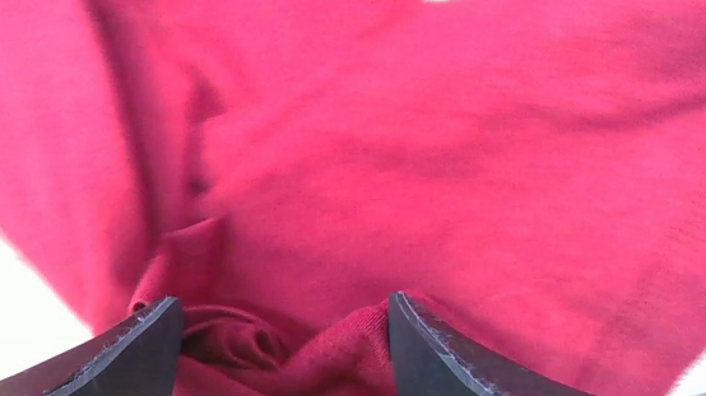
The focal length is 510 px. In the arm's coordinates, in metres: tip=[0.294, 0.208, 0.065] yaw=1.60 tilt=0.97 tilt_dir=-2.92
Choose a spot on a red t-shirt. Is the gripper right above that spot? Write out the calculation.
Red t-shirt: pixel (240, 124)
Where the gripper would land: (316, 300)
Offset right in the image ≈ -0.026 m
Offset up in the image ≈ 0.068 m
Image right, in the arm's axes = (cos(yaw), sin(yaw)) = (cos(1.60), sin(1.60)) = (-0.029, 1.000)
Image up, in the arm's axes = (-sin(yaw), cos(yaw)) = (-1.000, -0.029)
Move = offset right × image right + offset up × image up = -0.026 × (-0.029, 1.000) + 0.068 × (-1.000, -0.029) = (-0.067, -0.028) m
New position = tip + move = (0.294, 0.208) + (-0.067, -0.028) = (0.227, 0.180) m
Distance to move = √((-0.067)² + (-0.028)²) = 0.073 m
Lined up (within 0.02 m)? 0.073 ≥ 0.02, so no
